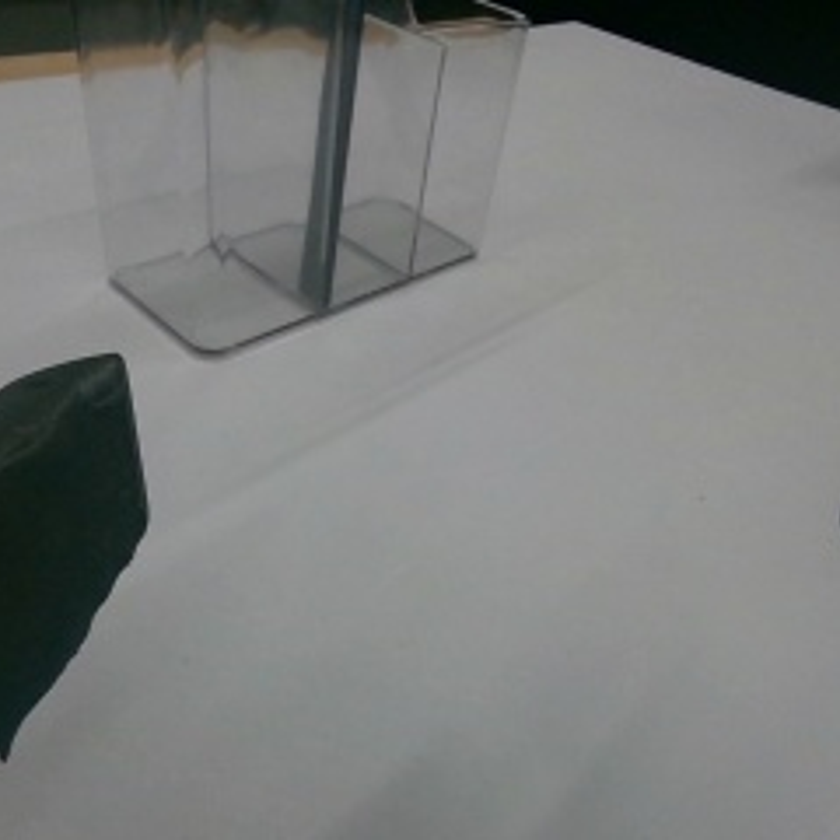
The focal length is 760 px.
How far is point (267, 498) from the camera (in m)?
0.183
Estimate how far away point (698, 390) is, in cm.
25.0
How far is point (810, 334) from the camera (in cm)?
29.3
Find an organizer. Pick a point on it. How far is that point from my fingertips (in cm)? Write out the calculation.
Where the fingertips would meet: at (508, 433), depth ≈ 11.2 cm
Organizer: at (299, 117), depth ≈ 19.7 cm
Ahead = object depth − fingertip depth = 19.7 − 11.2 = 8.5 cm
Right of the fingertips ≈ -4.7 cm
Down from the fingertips ≈ -8.1 cm
Straight-line distance = √(ahead² + right² + down²) = √(8.5² + (-4.7)² + (-8.1)²) = 12.6 cm
